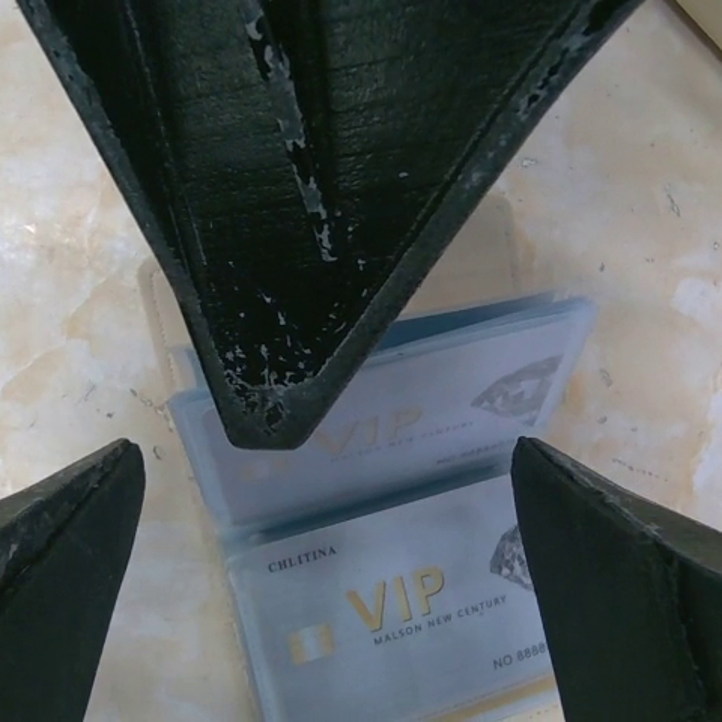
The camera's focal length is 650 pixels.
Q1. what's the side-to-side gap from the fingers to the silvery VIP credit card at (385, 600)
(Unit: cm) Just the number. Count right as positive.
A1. +1.5

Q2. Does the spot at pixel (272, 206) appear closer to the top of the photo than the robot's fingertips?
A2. yes

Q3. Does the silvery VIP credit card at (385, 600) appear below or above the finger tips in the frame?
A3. below

